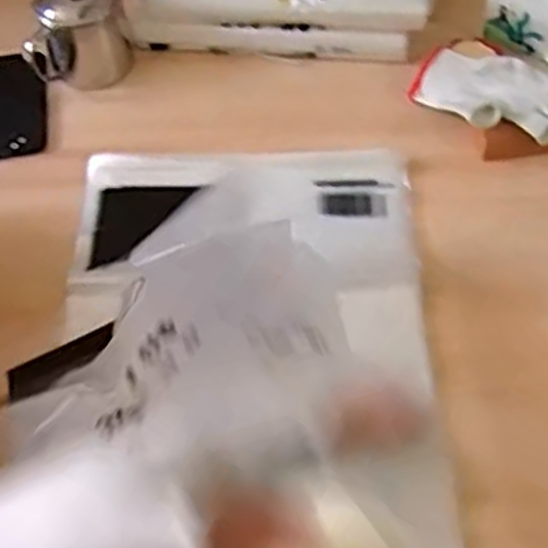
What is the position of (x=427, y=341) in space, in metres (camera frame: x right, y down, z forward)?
(0.122, 0.053, 0.671)

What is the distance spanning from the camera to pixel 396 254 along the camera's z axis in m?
0.727

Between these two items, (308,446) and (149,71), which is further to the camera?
(149,71)

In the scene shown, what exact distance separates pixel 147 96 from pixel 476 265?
37.4 centimetres

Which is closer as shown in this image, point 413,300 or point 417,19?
point 413,300

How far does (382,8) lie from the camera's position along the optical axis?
2.664 feet

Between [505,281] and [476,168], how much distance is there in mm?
129

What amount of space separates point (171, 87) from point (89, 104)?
0.277 feet

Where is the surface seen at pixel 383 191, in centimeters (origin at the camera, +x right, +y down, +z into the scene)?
(10.1, -7.6, 76.5)

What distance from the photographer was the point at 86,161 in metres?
0.796

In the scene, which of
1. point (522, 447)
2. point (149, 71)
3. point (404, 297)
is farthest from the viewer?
point (149, 71)

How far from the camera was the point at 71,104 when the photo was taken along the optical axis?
838 millimetres

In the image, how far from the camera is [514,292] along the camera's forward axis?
695mm

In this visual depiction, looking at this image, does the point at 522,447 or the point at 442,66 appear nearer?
the point at 522,447

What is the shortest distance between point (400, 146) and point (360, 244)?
0.126m

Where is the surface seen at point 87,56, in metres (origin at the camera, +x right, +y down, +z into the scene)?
(-0.188, -0.220, 0.838)

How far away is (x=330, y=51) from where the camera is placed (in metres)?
0.869

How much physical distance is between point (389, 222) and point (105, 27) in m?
0.343

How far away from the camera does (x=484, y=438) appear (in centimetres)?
61.6

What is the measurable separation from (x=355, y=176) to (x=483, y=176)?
0.394 ft

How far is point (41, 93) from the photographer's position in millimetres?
853

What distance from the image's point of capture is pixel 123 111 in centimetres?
83.7

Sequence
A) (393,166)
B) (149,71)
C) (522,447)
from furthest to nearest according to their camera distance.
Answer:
(149,71) → (393,166) → (522,447)
